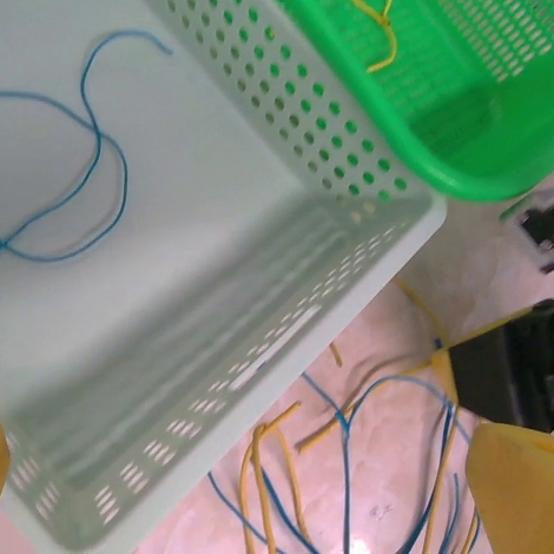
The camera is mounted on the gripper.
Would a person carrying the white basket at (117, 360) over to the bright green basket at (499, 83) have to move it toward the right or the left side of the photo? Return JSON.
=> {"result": "right"}
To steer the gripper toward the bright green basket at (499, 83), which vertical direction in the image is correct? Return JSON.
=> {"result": "up"}
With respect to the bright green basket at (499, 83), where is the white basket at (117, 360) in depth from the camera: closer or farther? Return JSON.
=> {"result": "closer"}
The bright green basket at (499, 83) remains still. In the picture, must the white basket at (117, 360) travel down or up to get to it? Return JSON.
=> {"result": "up"}
